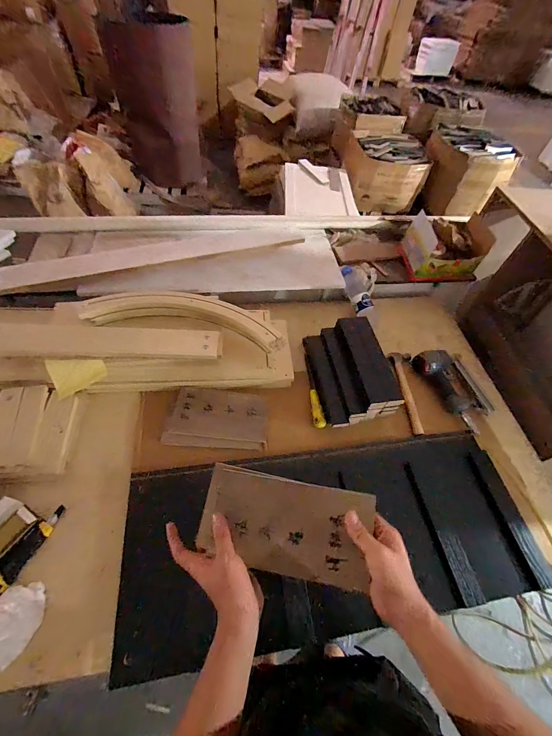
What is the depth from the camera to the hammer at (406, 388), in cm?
90.6
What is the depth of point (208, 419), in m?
0.809
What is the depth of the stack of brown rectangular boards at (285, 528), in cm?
48.3
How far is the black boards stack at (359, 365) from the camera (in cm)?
88.0
